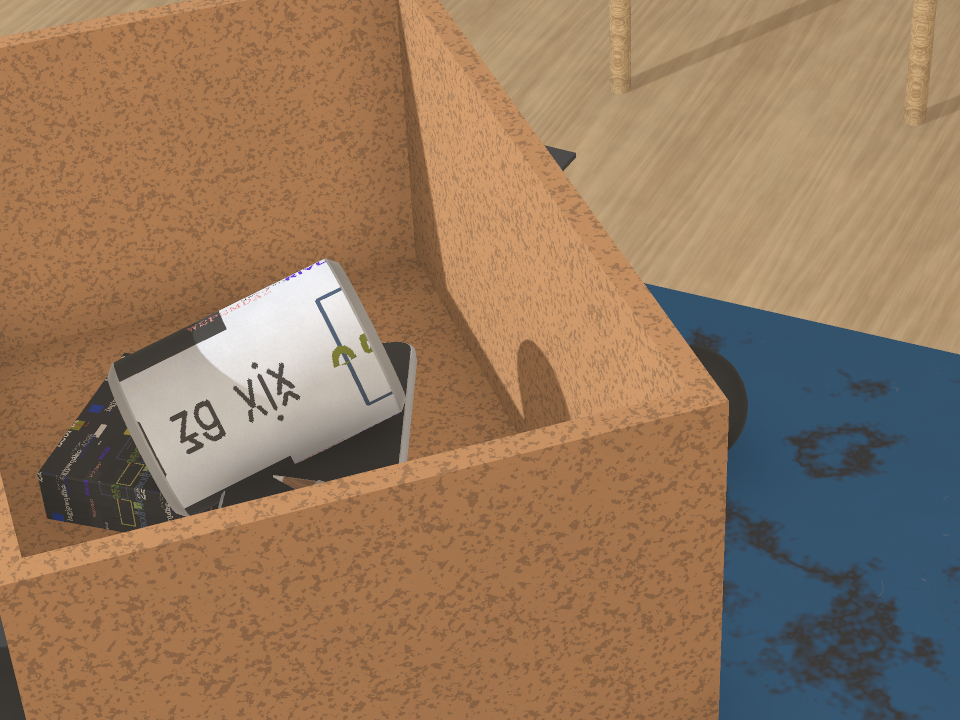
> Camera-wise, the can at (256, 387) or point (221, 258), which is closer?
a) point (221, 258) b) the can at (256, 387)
b
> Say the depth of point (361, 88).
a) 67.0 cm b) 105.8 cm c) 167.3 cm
b
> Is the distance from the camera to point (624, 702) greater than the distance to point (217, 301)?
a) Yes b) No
b
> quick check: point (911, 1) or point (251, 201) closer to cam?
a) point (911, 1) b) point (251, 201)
b
